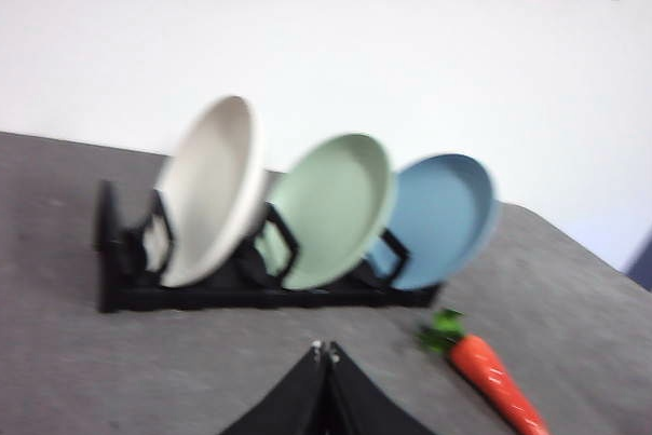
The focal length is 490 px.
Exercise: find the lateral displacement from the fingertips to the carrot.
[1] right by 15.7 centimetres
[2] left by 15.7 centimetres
[1] right by 15.7 centimetres
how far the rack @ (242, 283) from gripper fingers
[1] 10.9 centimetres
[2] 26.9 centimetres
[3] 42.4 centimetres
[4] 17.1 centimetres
[3] 42.4 centimetres
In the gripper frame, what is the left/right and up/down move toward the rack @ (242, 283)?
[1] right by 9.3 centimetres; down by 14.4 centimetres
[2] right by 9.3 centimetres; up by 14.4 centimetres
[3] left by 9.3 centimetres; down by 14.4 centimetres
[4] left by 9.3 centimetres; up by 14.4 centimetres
[3] left by 9.3 centimetres; down by 14.4 centimetres
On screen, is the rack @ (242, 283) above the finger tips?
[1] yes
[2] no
[1] yes
